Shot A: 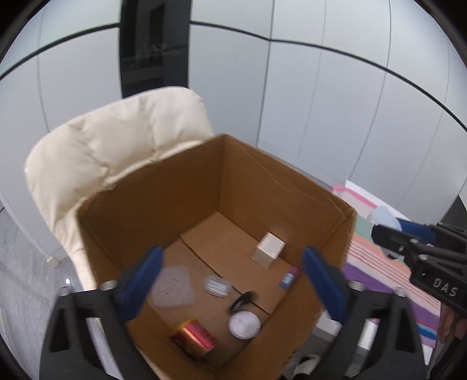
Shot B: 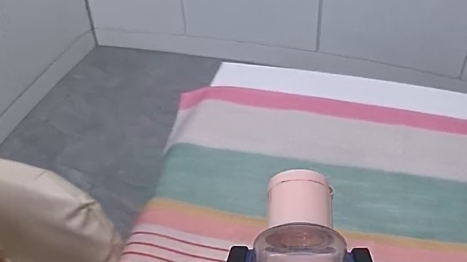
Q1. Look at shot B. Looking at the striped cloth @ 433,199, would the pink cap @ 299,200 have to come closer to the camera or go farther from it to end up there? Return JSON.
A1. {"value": "farther"}

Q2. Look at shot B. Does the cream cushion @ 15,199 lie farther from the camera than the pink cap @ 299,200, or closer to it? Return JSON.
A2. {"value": "farther"}

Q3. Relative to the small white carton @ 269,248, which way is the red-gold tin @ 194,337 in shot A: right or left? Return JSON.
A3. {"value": "left"}

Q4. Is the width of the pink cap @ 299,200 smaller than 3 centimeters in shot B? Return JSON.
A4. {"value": true}

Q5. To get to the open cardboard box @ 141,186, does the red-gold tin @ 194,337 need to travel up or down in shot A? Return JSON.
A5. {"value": "up"}

